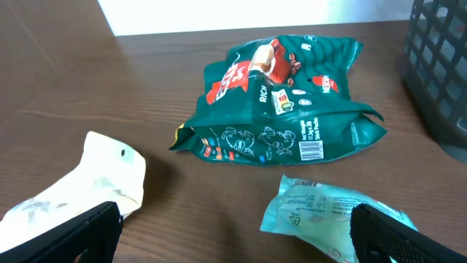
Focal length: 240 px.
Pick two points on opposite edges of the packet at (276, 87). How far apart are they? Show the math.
Real size ~ 16.4 cm
Edges: (275, 37), (278, 164)
Size in the image = sqrt((278 - 275)**2 + (164 - 37)**2) = 127 px
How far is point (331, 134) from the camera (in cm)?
23.4
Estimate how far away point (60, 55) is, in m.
0.534
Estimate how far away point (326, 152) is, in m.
0.250
